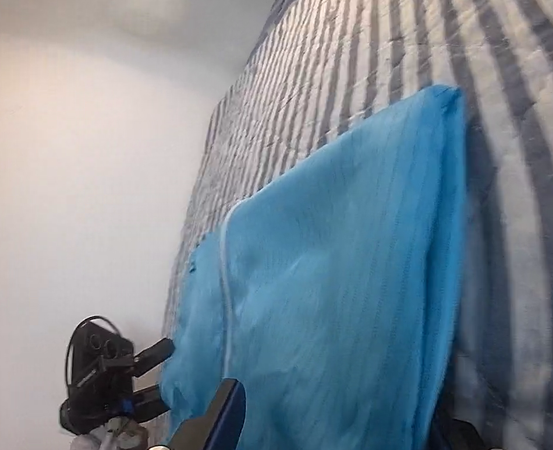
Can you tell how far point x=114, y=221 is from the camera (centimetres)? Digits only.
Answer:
60.2
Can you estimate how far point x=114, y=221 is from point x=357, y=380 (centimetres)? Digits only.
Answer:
59.4
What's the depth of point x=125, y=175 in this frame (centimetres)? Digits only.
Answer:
63.3
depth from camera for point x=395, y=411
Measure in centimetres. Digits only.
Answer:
8.7
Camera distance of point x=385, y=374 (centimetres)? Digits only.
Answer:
9.3
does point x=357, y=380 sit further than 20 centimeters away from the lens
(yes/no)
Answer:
No
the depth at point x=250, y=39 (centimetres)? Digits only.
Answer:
86.1
